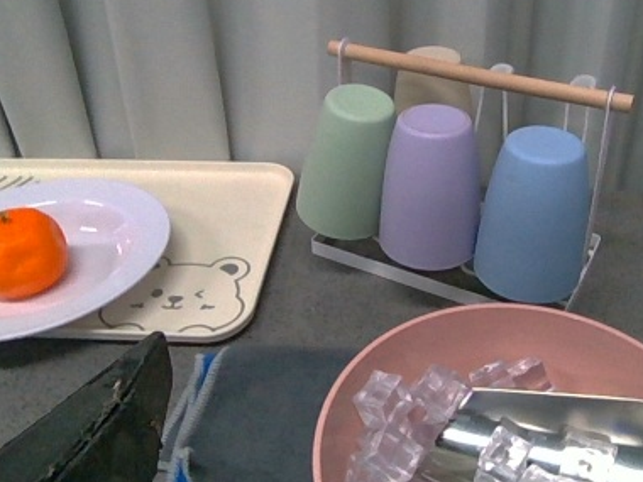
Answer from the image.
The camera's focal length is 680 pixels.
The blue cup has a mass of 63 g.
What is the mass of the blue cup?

The blue cup has a mass of 63 g.

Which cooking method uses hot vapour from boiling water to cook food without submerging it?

Steaming

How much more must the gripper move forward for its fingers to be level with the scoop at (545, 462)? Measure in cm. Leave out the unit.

13.6

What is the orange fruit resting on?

A pale plate

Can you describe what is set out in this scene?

A dark grey surface in front of a pale curtain holds a cream tray with a plate and an orange fruit, and a rack of upside-down pastel cups. In front are a dark cloth and a pink bowl holding clear ice-like cubes and a shiny metal tool. Part of a dark gripper shows at the lower left.

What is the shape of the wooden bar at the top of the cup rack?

A long, thin rod

